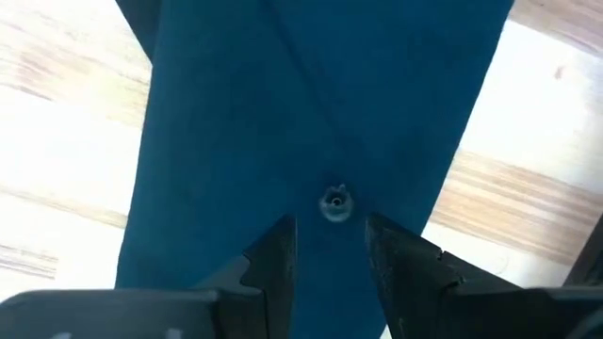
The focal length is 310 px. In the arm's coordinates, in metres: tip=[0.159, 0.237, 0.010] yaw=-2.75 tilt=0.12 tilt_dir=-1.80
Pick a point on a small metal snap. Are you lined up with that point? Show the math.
Small metal snap: at (334, 203)
Spot straight below the gripper: (323, 202)
Error right in the image: about 0.005 m
Error up in the image: about -0.001 m
Image right, in the arm's axes = (cos(yaw), sin(yaw)) = (cos(-2.75), sin(-2.75)) = (-0.924, -0.382)
Image up, in the arm's axes = (-sin(yaw), cos(yaw)) = (0.382, -0.924)
Move = error right * image right + error up * image up = 0.005 * (-0.924, -0.382) + (-0.001) * (0.382, -0.924) = (-0.005, -0.001) m
New position = tip + move = (0.159, 0.237) + (-0.005, -0.001) = (0.154, 0.236) m
Distance to move = sqrt((-0.005)^2 + (-0.001)^2) = 0.005 m
Lined up (within 0.02 m)? 0.005 < 0.02, so yes
